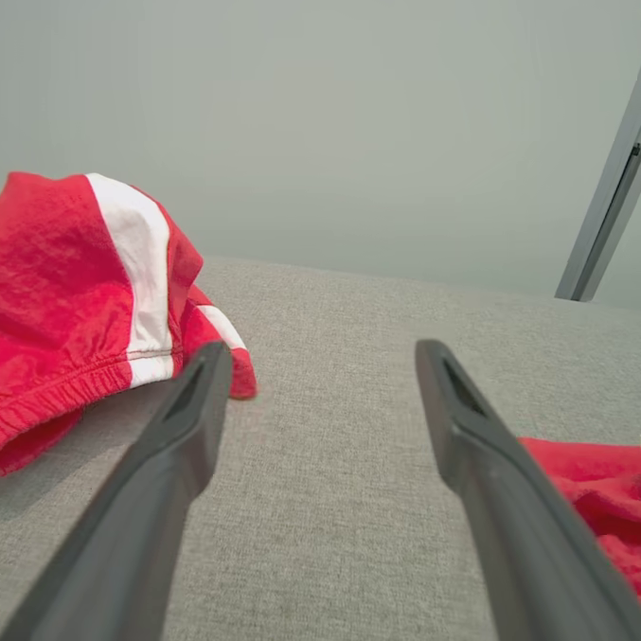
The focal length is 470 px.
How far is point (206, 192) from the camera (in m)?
0.688
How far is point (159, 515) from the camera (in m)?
0.067
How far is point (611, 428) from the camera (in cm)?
27.5
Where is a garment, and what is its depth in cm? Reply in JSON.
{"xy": [71, 315], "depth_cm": 23.5}
